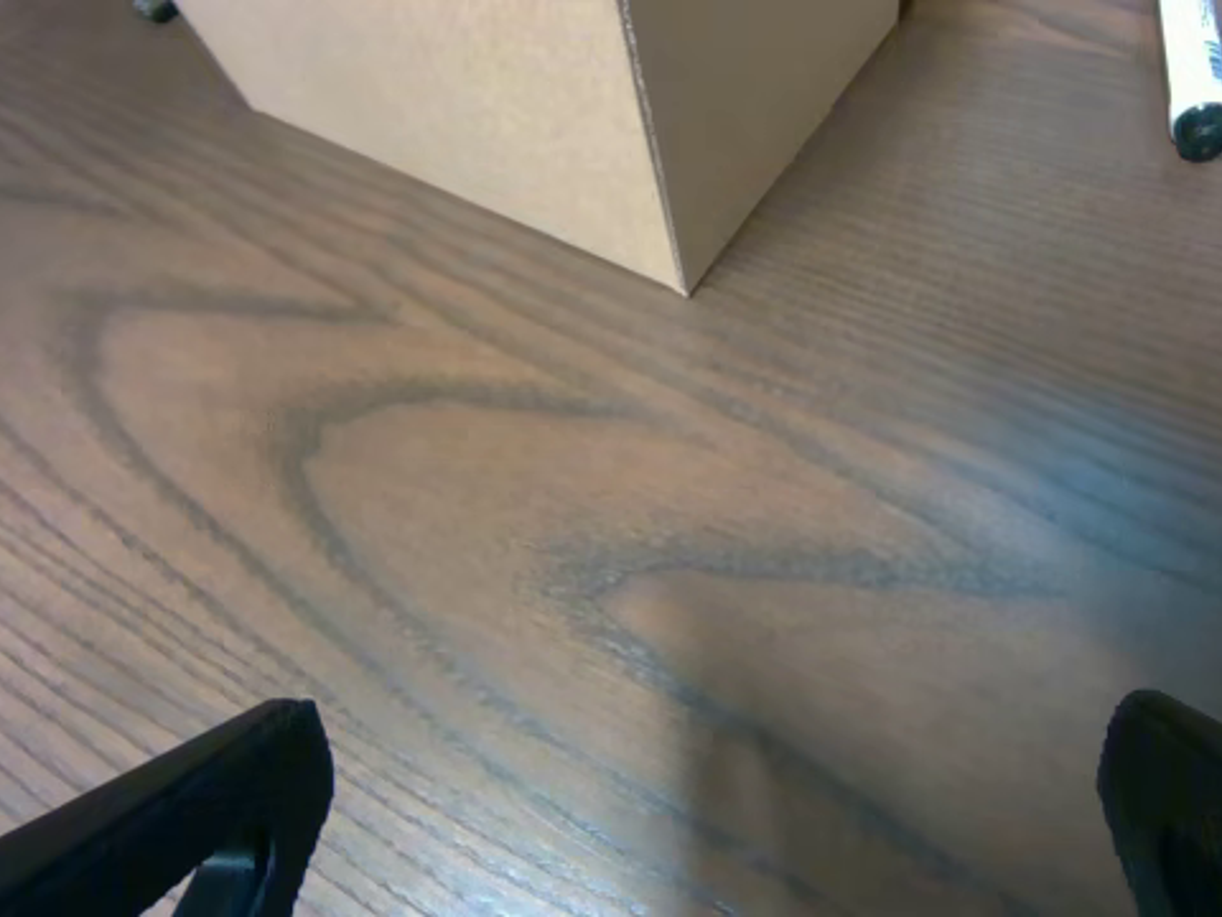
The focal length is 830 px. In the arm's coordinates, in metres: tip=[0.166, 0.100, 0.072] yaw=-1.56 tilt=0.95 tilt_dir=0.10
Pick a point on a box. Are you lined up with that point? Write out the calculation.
Box: pixel (607, 115)
Going straight down, the gripper lands at: (755, 831)
Gap right in the picture ≈ -0.027 m
Gap up in the picture ≈ 0.145 m
Picture right, in the arm's axes = (cos(yaw), sin(yaw)) = (cos(-1.56), sin(-1.56)) = (0.011, -1.000)
Picture up, in the arm's axes = (-sin(yaw), cos(yaw)) = (1.000, 0.011)
Move = gap right · picture right + gap up · picture up = -0.027 · (0.011, -1.000) + 0.145 · (1.000, 0.011) = (0.145, 0.029) m
Target = tip + move = (0.166, 0.100) + (0.145, 0.029) = (0.311, 0.129) m
Length of the move = √(0.145² + 0.029²) = 0.148 m
Lined up (within 0.02 m)? 0.148 ≥ 0.02, so no
